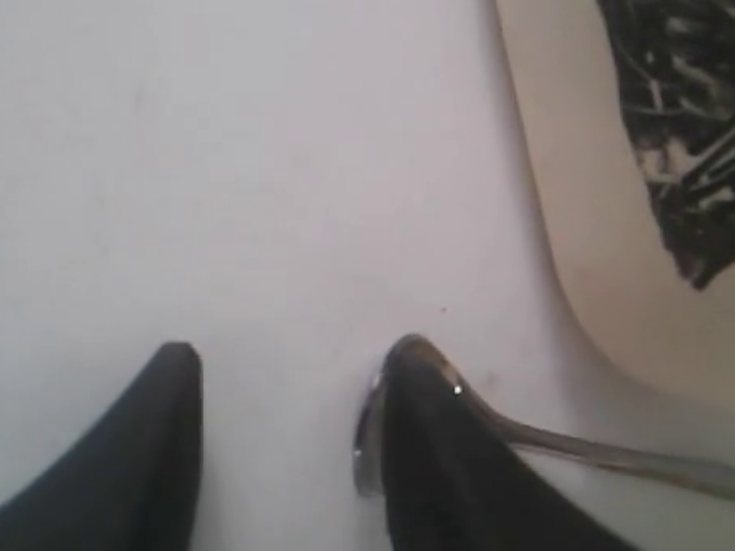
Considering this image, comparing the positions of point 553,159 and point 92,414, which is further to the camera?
point 553,159

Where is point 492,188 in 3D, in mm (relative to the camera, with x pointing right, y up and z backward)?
(25, 18, -161)

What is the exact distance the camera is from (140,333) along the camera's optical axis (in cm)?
12.1

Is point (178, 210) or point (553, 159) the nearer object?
point (178, 210)

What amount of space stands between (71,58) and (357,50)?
52 mm

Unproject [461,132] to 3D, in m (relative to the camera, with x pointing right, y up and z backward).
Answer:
(0.019, 0.028, -0.156)

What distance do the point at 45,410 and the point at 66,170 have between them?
0.116 ft

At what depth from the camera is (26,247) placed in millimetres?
111

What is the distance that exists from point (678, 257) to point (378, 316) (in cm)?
5.1

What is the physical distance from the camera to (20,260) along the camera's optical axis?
0.111 m

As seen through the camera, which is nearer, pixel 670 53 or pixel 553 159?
pixel 670 53

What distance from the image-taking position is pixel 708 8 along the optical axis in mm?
116

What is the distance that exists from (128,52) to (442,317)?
7.6 cm

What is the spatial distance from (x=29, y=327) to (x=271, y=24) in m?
0.063

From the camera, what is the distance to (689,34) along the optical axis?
0.391 feet

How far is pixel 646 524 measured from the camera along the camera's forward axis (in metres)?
0.190

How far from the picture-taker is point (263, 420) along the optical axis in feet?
0.438

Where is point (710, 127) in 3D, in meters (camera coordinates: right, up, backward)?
(0.050, 0.022, -0.120)

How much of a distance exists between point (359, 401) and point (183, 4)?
0.246ft

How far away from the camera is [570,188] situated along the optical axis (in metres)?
0.149

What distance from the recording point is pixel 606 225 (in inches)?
5.64
